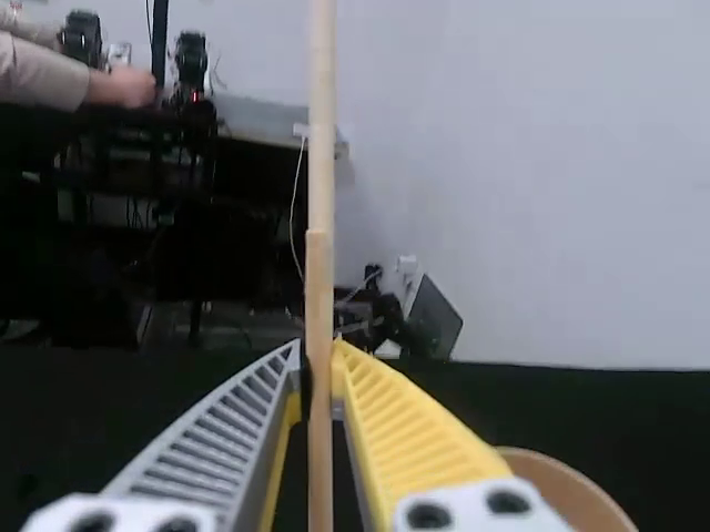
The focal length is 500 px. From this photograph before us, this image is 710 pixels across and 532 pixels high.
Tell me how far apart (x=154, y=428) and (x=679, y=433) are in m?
0.56

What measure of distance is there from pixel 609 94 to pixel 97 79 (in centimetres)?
83.1

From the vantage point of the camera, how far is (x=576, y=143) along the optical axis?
90.6 centimetres

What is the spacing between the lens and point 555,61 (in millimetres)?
951

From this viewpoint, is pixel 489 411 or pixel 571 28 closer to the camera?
pixel 489 411

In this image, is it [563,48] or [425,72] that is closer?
[563,48]

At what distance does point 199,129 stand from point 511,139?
0.64 metres

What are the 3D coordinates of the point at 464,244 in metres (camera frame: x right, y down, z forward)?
(0.300, -0.038, 1.250)

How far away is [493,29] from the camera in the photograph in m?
1.12

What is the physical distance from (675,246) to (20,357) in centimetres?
82.6

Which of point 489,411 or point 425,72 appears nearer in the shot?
point 489,411

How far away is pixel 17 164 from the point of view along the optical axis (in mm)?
865

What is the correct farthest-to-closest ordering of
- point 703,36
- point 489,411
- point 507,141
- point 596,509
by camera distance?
point 507,141 > point 703,36 > point 489,411 > point 596,509

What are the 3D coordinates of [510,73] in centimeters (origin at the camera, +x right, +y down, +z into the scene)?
(35.4, -39.3, 107.0)

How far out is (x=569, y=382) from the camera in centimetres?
60.7

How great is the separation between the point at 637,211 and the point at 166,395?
2.412 feet

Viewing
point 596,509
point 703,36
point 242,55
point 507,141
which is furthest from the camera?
point 242,55

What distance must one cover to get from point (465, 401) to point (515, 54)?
0.81 metres

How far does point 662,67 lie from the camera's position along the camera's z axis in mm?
744

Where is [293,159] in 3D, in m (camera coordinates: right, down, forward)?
(-0.123, -0.249, 1.247)

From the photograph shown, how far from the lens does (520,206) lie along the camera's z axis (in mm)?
1051

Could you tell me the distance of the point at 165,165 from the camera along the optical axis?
94.9 cm

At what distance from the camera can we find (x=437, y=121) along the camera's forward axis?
133.9 centimetres
